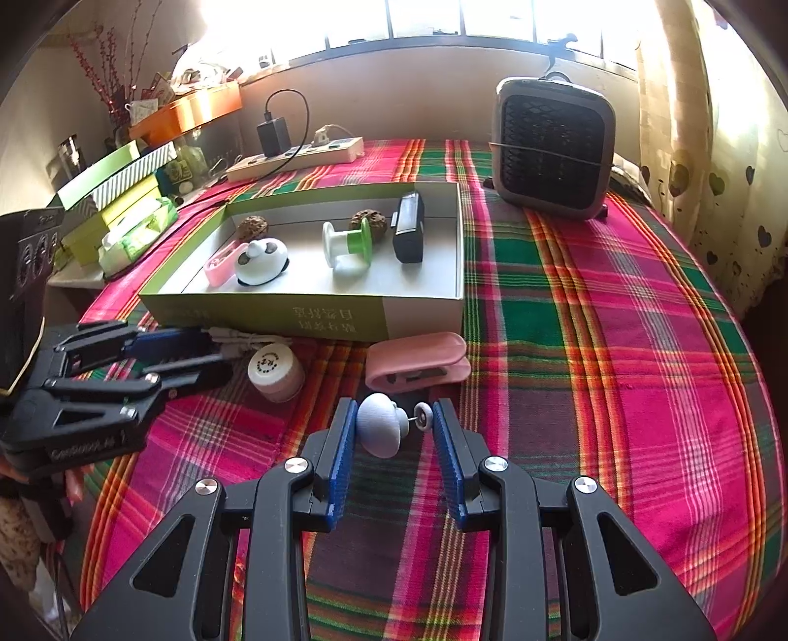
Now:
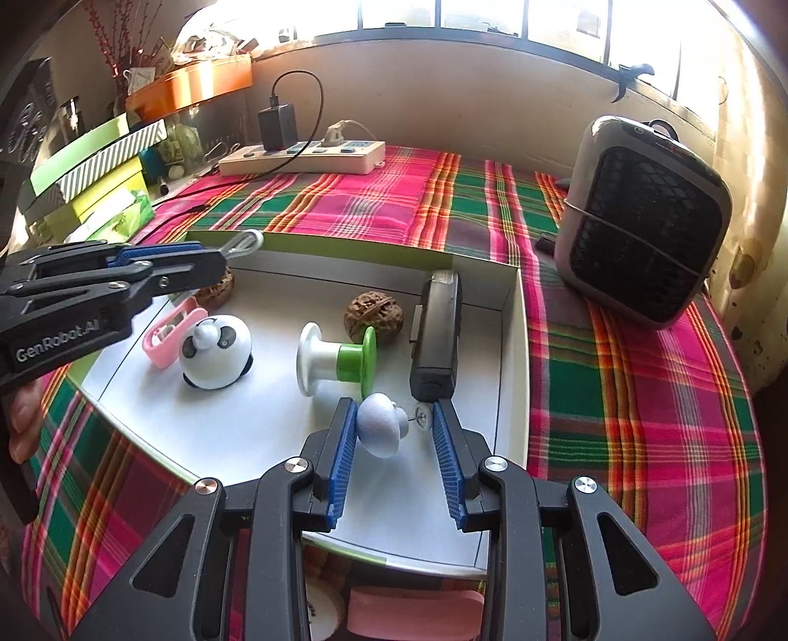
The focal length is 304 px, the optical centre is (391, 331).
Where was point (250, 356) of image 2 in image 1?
[287, 259]
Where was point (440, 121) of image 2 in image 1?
[406, 115]
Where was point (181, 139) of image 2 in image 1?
[188, 158]
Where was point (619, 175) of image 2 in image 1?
[518, 114]
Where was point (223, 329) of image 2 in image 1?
[267, 244]
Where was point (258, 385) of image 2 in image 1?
[294, 274]
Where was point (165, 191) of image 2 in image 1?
[181, 201]
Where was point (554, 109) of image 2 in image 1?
hidden
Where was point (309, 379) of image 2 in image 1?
[330, 254]
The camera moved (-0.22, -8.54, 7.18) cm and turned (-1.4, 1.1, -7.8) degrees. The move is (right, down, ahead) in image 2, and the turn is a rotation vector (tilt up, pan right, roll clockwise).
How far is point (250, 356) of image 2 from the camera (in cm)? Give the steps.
Match in image 1: (287, 259)
Lens distortion: too large to triangulate
Depth by eye ≈ 15.1 cm
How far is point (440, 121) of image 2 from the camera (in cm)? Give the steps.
Match in image 1: (406, 115)
Lens distortion: too large to triangulate
Depth by eye ≈ 41.6 cm
